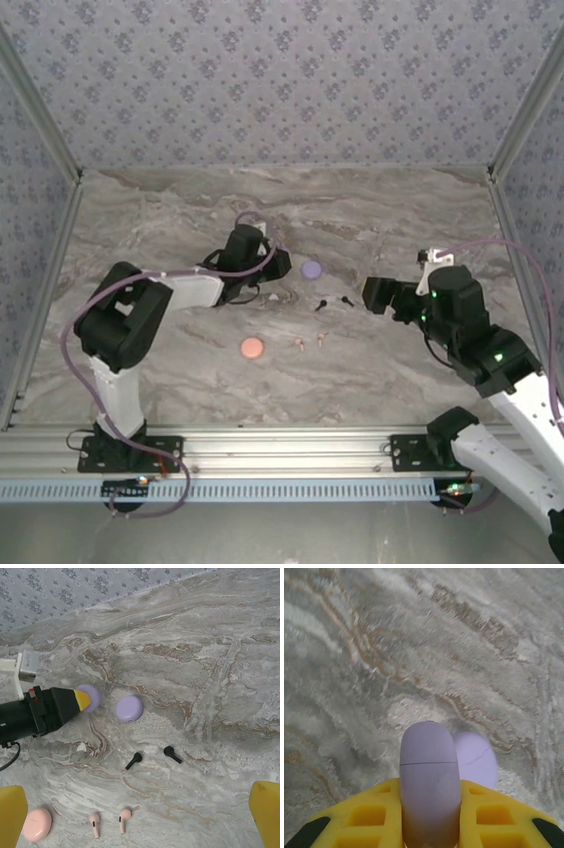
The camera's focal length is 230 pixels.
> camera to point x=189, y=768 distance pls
around 0.328 metres
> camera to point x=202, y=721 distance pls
around 0.355 metres
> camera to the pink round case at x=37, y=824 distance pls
around 0.352 metres
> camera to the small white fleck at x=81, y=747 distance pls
around 0.414 metres
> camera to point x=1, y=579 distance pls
around 0.609 metres
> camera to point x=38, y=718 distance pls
around 0.295 metres
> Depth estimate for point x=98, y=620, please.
around 0.586 metres
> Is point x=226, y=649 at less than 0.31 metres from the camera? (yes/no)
no
